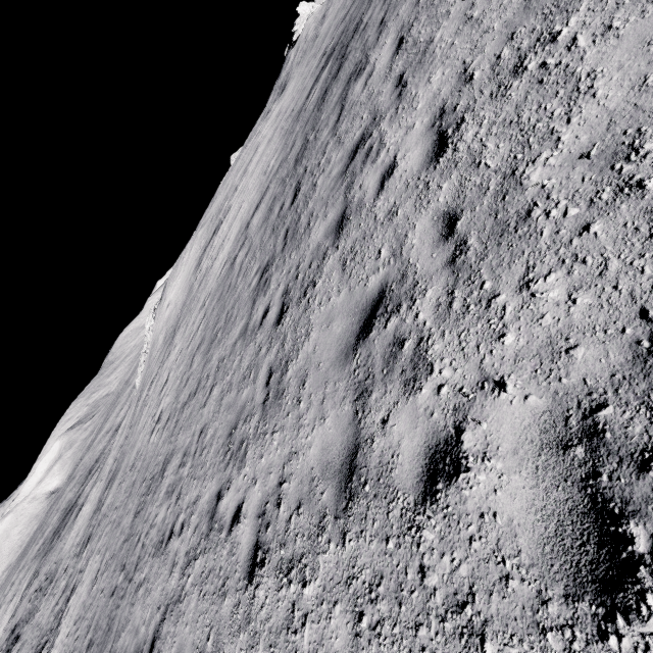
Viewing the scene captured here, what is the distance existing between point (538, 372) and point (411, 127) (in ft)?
13.8

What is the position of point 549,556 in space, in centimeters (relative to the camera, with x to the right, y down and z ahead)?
(123, 127, 180)

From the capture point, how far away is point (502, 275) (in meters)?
2.66

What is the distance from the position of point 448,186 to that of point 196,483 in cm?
795

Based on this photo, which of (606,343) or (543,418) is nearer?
(606,343)

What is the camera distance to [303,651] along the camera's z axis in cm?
305

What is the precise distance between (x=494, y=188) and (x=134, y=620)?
38.5 ft

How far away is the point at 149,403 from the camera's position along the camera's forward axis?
22.1 meters

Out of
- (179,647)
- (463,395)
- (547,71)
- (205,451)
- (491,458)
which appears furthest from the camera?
(205,451)

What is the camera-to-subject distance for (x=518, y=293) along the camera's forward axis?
98.0 inches

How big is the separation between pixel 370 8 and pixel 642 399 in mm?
13302

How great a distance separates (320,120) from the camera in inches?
394

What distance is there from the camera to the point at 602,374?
1880mm

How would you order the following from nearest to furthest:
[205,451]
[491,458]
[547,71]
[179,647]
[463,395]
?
[491,458] → [463,395] → [547,71] → [179,647] → [205,451]

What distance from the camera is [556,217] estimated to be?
2443 millimetres

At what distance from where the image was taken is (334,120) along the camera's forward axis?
8.58 metres

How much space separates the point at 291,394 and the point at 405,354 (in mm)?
2405

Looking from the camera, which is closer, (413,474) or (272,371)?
(413,474)

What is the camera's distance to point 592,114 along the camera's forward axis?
8.17 ft

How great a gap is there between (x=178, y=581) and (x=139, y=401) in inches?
1036

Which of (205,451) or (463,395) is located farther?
(205,451)

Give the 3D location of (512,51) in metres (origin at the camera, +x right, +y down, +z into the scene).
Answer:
(2.01, -2.96, 3.52)

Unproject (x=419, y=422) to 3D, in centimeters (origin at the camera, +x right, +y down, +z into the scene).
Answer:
(81, 84, 284)
